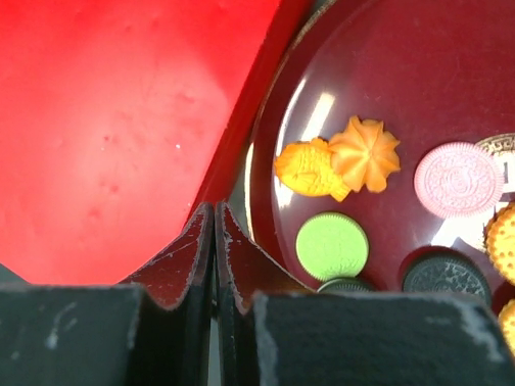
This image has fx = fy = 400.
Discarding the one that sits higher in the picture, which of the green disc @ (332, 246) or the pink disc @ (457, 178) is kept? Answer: the green disc
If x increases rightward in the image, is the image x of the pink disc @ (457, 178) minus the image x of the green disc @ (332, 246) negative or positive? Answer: positive
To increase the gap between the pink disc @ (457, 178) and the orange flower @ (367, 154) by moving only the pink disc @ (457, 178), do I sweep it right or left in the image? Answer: right
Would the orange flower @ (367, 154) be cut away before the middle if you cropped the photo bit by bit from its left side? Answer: no
